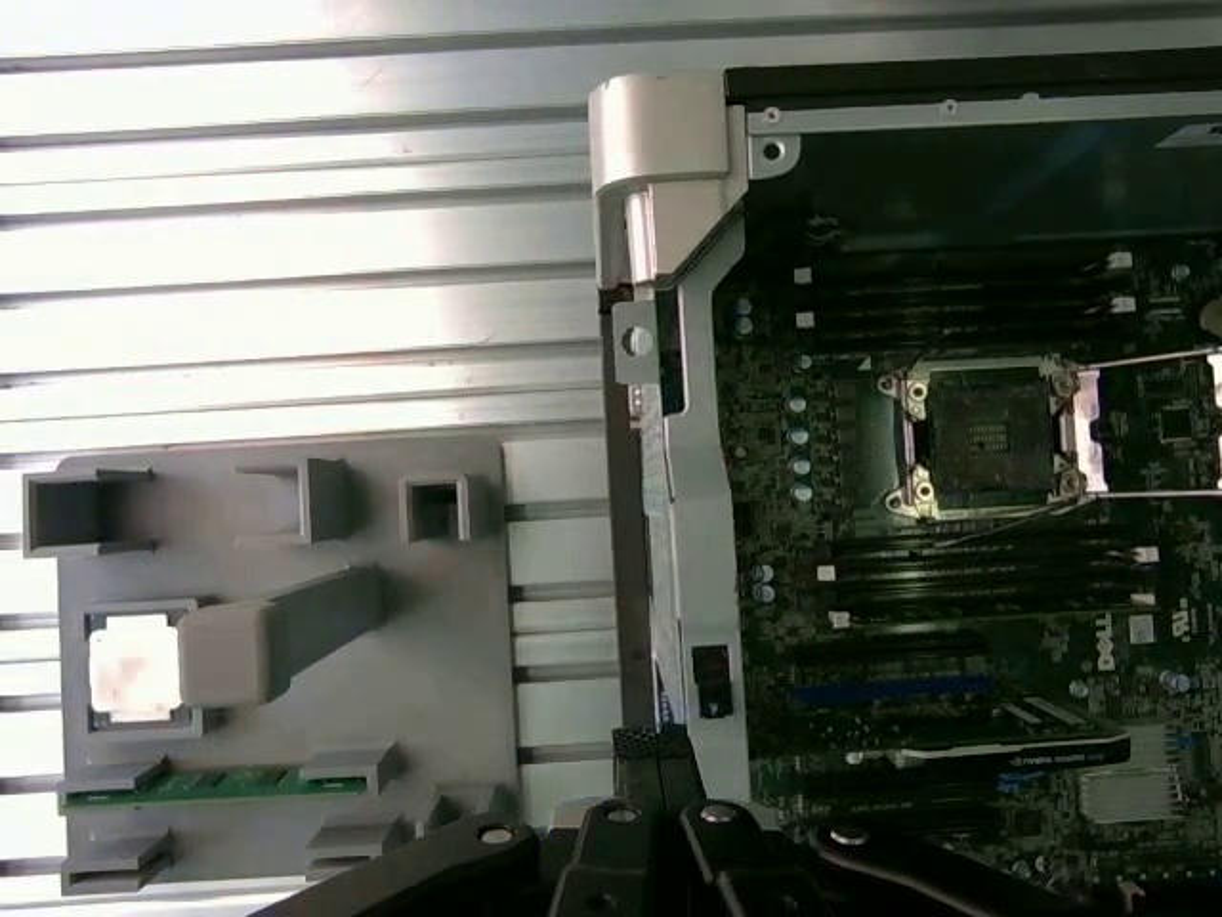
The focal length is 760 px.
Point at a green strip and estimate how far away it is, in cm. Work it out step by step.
Pixel: (249, 782)
Opposite edges: (68, 793), (362, 777)
Apparent size = √((362 - 68)² + (793 - 777)²) = 294 px
Actual size ≈ 13.3 cm
Depth = focal length · actual size / apparent size = 760 · 13.3 / 294 = 34.4 cm
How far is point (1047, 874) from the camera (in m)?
0.355
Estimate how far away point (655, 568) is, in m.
0.302
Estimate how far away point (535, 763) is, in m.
0.371
